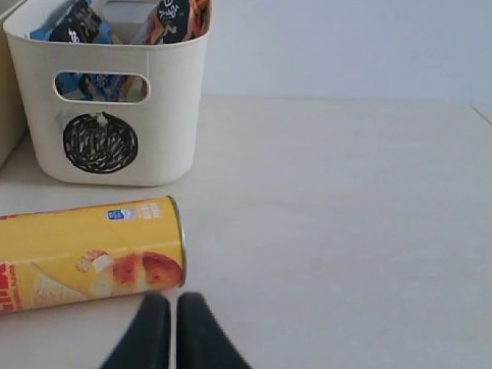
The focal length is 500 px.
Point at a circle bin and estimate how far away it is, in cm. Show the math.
Pixel: (156, 125)
Edges: (18, 81), (202, 81)
Span in the image = 202 - 18 = 184 px
Real span ≈ 15.8 cm
Distance = focal length × real span / span in the image = 500 × 15.8 / 184 = 42.9 cm
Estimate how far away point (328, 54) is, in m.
0.630
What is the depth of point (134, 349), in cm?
8.9
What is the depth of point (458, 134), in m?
0.588
